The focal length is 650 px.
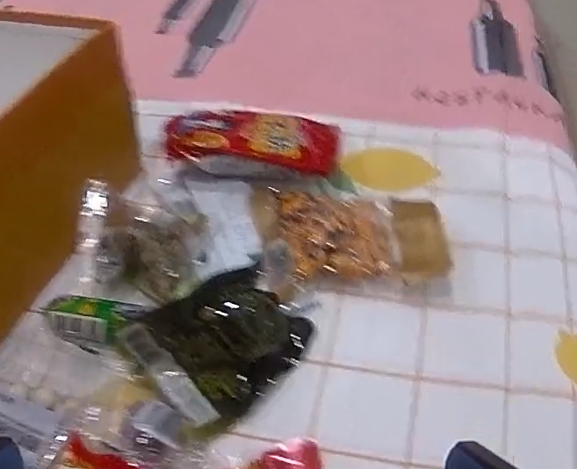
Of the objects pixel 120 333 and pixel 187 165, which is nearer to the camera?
pixel 120 333

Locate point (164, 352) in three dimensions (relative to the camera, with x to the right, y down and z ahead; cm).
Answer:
(-6.3, 6.0, 32.8)

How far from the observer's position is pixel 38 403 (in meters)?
0.30

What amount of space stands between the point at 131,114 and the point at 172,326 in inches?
6.35

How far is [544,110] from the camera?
49.8 cm

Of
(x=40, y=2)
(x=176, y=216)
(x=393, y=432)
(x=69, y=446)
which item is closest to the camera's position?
(x=69, y=446)

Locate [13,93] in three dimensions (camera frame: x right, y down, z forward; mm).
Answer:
(-200, -107, 449)

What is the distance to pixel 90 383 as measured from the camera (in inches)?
12.84

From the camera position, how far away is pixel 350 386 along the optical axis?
1.074 ft

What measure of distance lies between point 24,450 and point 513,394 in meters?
0.25

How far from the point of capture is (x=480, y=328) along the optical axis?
0.35 m

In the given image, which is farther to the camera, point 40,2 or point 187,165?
point 40,2

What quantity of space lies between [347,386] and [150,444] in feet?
0.37

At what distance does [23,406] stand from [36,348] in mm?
51

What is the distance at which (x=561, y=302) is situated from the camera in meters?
0.36

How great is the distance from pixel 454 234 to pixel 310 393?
0.14 metres

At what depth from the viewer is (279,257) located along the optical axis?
0.37m

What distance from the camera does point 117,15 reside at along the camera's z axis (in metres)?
0.63

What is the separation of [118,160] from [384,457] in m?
0.25

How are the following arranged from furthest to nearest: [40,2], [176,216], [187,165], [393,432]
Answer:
[40,2] → [187,165] → [176,216] → [393,432]

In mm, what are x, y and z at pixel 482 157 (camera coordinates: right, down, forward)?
(137, -56, 451)

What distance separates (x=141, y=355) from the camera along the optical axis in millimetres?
328
